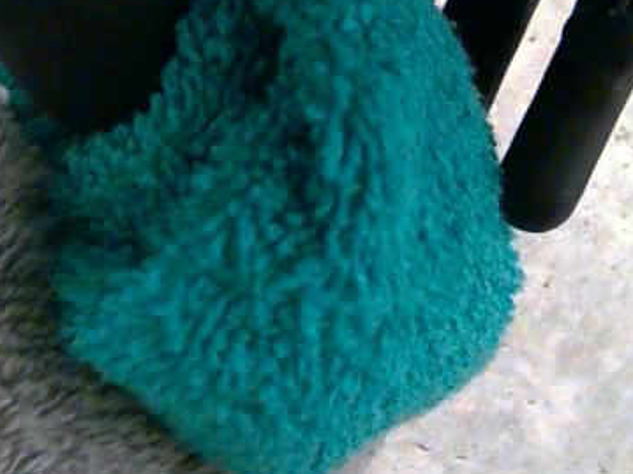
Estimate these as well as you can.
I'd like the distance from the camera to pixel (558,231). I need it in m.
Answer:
0.532 metres.
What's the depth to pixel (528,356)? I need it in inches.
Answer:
20.8 inches.
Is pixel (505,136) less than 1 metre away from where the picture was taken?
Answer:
Yes.
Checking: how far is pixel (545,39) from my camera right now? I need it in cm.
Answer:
53.5 centimetres.
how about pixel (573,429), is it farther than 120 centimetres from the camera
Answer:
No.
